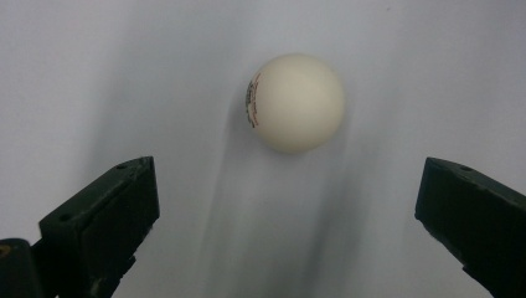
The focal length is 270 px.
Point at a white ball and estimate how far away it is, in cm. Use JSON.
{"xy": [294, 102], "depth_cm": 9.6}
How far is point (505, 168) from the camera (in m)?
0.123
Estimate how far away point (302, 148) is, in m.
0.107
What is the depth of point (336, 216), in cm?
12.8
